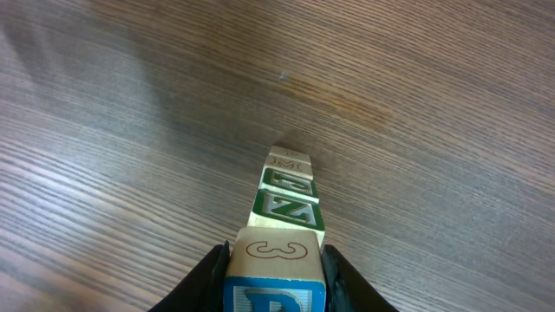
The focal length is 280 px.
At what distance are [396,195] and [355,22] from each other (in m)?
0.137

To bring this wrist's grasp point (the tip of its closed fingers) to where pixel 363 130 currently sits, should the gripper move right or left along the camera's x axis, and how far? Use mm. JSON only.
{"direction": "right", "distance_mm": 69}

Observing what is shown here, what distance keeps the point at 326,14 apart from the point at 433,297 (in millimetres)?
254

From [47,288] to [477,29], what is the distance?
0.426 meters

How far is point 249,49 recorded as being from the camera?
0.209 metres

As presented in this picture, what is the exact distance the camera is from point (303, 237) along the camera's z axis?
103mm

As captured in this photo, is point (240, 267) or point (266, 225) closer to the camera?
point (240, 267)

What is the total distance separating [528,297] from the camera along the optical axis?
0.793 feet

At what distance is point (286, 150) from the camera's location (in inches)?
8.59

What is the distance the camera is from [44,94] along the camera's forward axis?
22.5 cm

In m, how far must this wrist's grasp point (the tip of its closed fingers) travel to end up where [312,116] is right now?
0.142

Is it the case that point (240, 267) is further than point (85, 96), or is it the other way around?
point (85, 96)

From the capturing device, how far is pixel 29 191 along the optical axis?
244mm

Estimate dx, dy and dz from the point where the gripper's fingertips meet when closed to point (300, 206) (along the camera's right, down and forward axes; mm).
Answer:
(12, -12, 32)

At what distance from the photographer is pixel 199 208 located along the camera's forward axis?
0.239 m

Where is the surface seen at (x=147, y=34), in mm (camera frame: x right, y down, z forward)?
(-96, -92, 210)

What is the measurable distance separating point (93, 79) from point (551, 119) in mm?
352

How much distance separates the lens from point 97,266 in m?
0.257

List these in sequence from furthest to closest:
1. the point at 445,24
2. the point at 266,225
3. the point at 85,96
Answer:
1. the point at 85,96
2. the point at 445,24
3. the point at 266,225

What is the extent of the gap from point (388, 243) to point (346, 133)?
102 mm

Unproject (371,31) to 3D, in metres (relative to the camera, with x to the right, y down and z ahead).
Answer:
(0.070, -0.090, 0.202)

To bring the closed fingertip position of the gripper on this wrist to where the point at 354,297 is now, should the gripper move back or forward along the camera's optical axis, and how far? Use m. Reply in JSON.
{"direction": "back", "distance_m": 0.034}

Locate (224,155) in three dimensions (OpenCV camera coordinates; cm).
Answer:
(-4.1, 0.0, 22.8)

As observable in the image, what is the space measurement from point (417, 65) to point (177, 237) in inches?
9.39

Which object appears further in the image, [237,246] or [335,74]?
[335,74]

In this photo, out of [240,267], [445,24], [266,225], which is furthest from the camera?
[445,24]

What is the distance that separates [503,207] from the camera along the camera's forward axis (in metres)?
0.225
